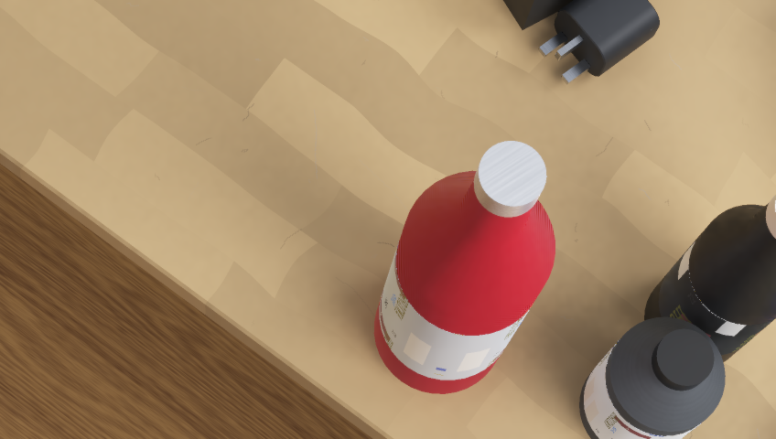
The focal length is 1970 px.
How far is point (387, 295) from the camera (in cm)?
105.5
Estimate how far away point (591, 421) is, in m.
1.119
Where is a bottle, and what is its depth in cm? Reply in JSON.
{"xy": [466, 272], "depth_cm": 93.5}
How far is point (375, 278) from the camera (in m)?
1.155
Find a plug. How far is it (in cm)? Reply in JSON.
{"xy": [600, 33], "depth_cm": 116.9}
